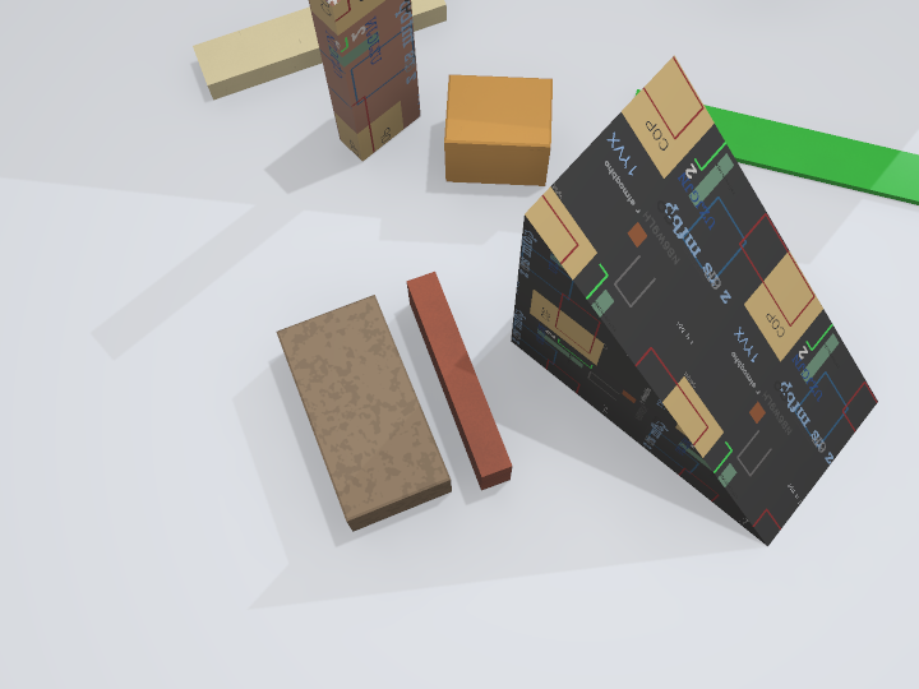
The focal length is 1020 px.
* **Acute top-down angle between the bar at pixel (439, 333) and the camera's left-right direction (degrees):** 70°
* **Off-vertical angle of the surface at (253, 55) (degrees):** 90°
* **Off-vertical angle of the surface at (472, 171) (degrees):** 0°
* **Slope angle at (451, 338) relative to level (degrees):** 0°
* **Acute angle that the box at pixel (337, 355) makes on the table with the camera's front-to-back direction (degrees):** 21°
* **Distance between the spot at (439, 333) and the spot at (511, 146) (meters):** 0.080m
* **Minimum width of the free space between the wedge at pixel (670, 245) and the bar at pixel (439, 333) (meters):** 0.020m
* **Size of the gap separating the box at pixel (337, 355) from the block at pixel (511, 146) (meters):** 0.065m
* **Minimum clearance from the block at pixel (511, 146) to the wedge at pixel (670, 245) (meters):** 0.033m
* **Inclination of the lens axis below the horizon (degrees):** 70°
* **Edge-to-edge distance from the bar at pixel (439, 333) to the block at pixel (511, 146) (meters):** 0.051m
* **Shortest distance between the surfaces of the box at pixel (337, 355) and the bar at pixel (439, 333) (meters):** 0.010m
